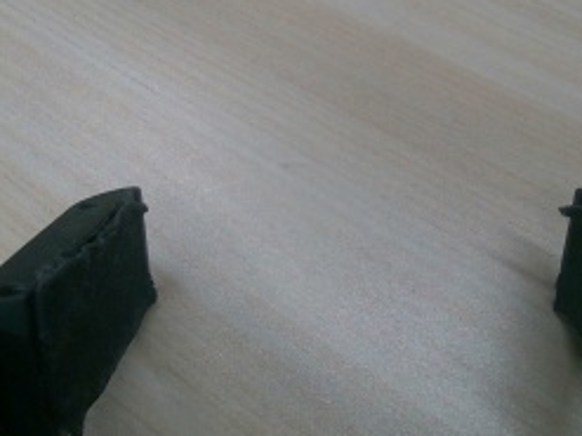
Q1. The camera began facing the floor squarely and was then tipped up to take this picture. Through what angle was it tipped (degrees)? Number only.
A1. 24

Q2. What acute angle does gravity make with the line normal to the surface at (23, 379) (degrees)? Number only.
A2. 42

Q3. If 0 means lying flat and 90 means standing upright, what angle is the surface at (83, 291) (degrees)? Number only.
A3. 82

